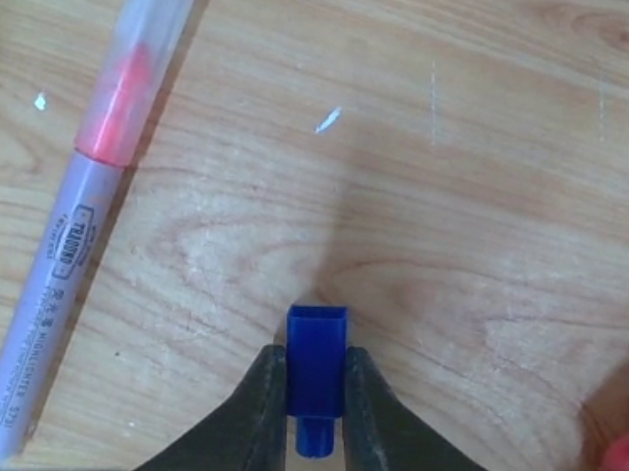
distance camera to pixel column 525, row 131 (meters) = 0.141
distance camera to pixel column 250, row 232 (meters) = 0.148
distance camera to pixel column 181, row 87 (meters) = 0.145
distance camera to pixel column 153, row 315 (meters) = 0.152
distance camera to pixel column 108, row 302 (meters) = 0.152
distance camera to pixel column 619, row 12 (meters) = 0.136
